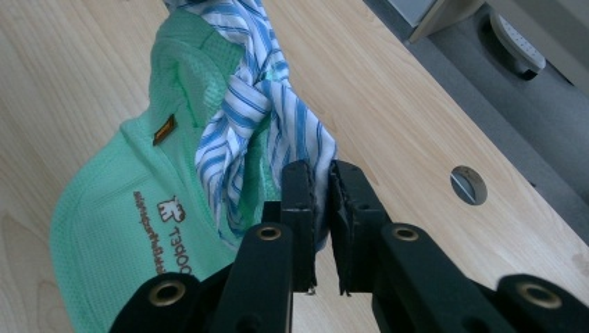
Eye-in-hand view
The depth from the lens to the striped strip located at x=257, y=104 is 10.3 cm.
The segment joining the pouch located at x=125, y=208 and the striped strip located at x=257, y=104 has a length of 18.7 cm.
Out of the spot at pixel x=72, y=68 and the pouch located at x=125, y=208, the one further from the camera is the spot at pixel x=72, y=68.
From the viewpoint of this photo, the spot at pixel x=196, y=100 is 15.8 cm away.
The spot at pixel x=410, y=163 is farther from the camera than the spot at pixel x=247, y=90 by 23.2 cm.
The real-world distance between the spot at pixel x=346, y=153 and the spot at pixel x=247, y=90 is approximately 22.7 cm.
